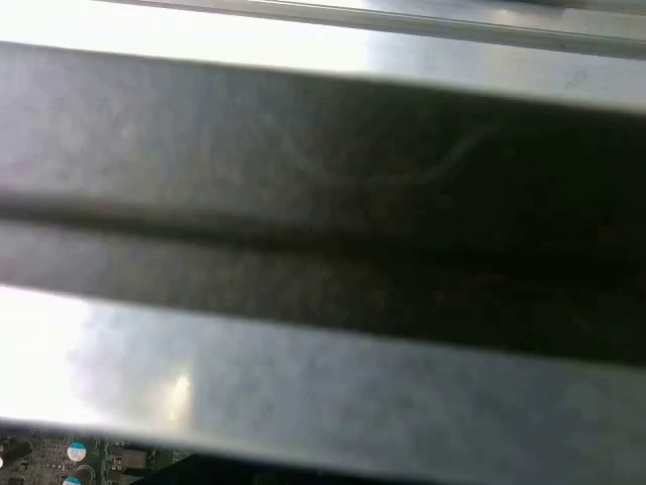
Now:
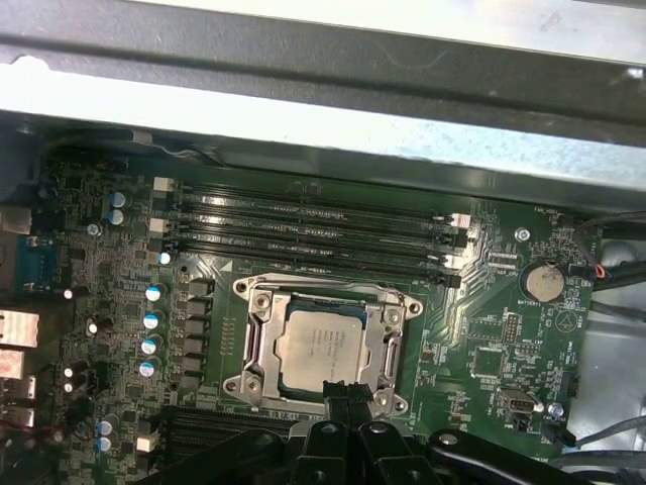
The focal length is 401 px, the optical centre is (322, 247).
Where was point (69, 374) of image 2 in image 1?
out of view
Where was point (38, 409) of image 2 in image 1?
out of view
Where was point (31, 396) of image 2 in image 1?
out of view
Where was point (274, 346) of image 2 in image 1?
out of view
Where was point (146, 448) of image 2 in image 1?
out of view
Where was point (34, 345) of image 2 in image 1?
out of view
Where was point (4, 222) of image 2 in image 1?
out of view
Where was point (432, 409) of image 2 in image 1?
out of view
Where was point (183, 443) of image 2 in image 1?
out of view
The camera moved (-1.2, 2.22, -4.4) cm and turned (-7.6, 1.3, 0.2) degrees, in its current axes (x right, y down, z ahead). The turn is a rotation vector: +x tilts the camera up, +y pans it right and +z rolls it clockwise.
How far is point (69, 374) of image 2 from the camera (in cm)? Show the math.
Same point in image 1: out of view, so can't triangulate
Depth ≈ 21.1 cm
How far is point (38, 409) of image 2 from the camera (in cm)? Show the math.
Same point in image 1: out of view, so can't triangulate
Depth ≈ 21.2 cm
